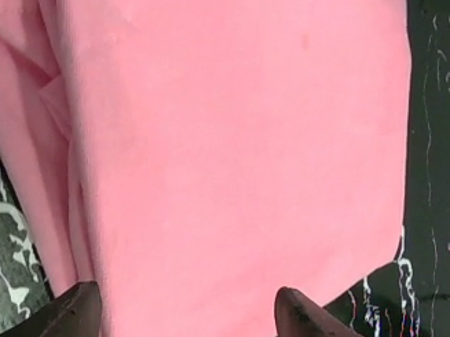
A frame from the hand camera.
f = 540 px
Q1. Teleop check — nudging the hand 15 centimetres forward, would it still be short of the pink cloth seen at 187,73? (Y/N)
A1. N

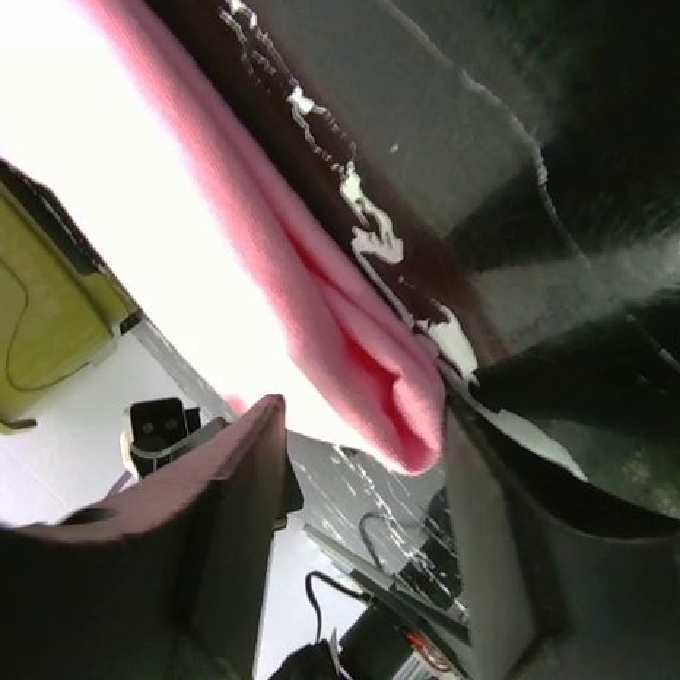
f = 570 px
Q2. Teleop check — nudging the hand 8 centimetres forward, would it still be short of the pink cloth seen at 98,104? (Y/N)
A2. N

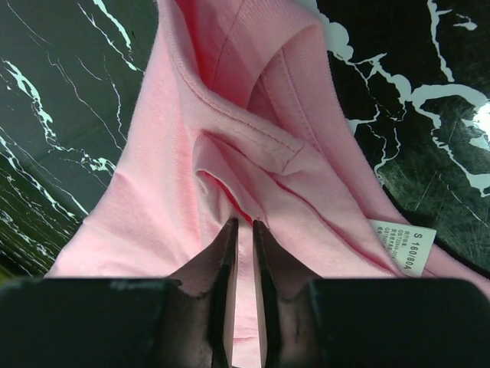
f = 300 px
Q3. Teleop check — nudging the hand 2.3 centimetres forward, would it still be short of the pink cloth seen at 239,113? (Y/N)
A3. N

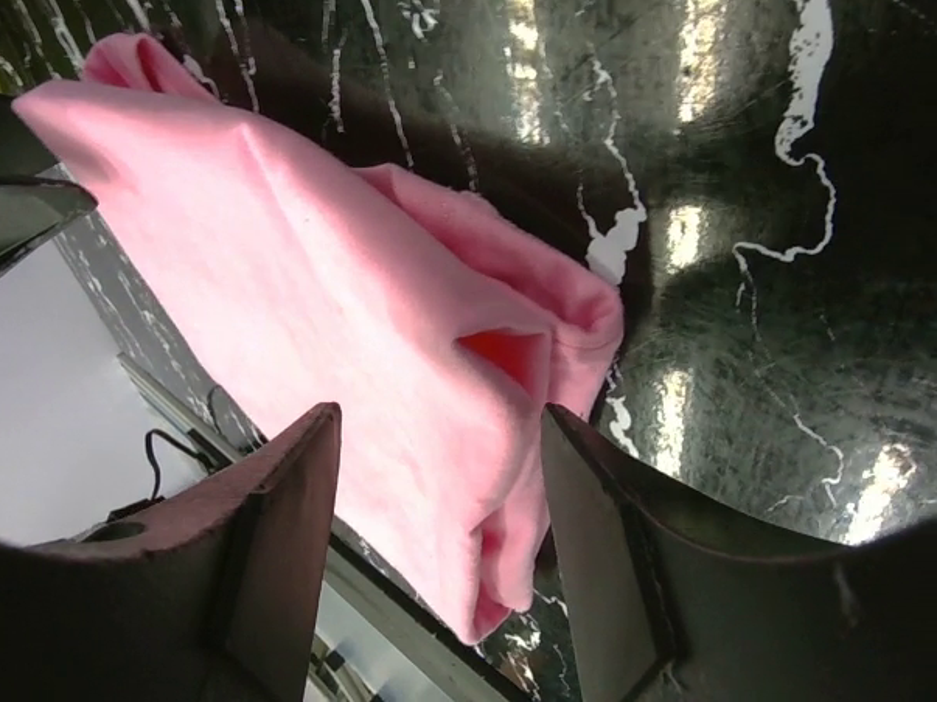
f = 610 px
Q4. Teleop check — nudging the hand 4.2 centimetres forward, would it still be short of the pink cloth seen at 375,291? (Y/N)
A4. N

